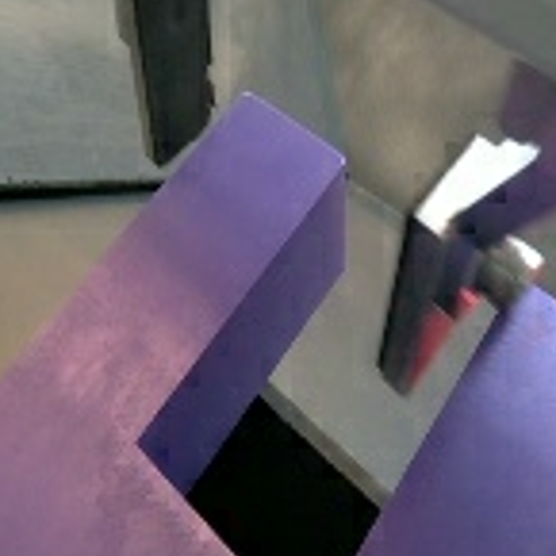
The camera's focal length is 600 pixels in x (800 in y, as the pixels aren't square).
Estimate the distance from the camera to pixel [381, 389].
=> Somewhere near 28.9 centimeters.
How far into the scene is pixel [1, 534], counting from the camera?
=> It's about 14.3 centimeters away.
Pixel [1, 534] to pixel [485, 170], how far?
=> Just about 14.2 centimeters.
How far is pixel [5, 416] from me, looking through this camera?
=> About 15.9 centimeters.
Measure how far pixel [381, 389] and pixel [274, 32] are from each other.
=> Approximately 31.1 centimeters.
please estimate depth for pixel [408, 270]
=> Somewhere near 17.0 centimeters.
Tell me how far into the scene pixel [485, 170] sits, measured from the camera.
=> Around 15.9 centimeters.
